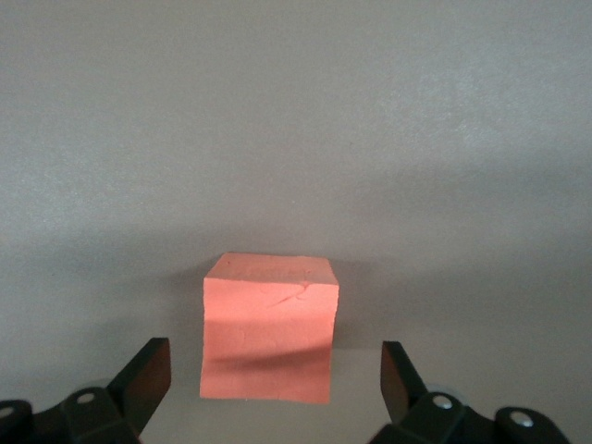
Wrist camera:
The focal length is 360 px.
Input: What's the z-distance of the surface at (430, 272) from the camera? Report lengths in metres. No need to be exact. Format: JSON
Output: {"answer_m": 0.22}
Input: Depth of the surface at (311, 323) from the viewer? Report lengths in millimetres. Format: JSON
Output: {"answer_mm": 168}
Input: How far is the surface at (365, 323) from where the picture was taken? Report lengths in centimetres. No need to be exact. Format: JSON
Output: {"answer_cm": 22}
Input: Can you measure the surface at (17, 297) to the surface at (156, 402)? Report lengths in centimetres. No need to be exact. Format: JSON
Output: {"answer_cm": 15}
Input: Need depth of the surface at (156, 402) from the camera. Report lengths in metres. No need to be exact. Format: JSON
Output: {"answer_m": 0.14}
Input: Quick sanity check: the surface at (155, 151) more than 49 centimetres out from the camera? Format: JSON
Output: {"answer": false}
